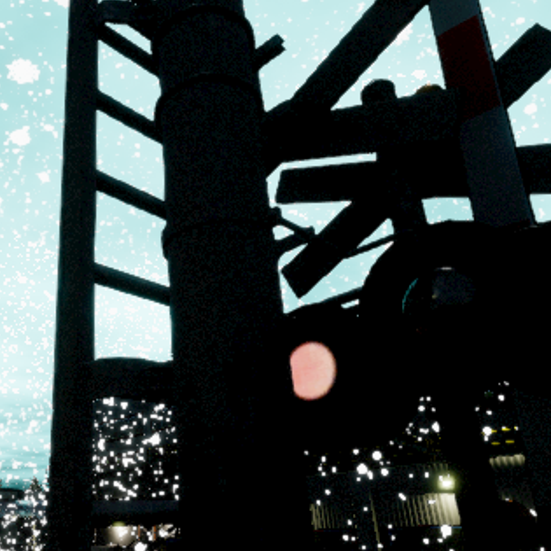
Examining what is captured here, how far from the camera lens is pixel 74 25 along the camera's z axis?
2767mm

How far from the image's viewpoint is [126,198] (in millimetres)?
2573

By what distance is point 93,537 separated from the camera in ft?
159

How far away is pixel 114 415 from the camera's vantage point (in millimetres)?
51519

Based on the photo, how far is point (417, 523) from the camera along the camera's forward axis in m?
25.5

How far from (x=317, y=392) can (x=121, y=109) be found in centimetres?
180

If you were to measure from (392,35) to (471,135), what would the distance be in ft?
2.54

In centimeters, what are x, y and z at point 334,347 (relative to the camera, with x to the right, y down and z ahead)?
(27, 37, 296)

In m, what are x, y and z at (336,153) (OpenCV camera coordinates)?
(0.26, -0.59, 2.81)

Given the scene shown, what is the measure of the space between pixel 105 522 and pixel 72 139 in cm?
165

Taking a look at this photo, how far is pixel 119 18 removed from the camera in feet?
8.74

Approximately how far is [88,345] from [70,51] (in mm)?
1580

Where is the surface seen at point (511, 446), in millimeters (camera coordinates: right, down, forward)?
(11715, 8913, 31900)

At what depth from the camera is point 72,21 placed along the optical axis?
278 centimetres

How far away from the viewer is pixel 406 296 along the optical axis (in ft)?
8.04

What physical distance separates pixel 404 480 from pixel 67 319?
26.5m

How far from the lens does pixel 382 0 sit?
2849mm

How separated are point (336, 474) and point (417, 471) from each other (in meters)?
3.98
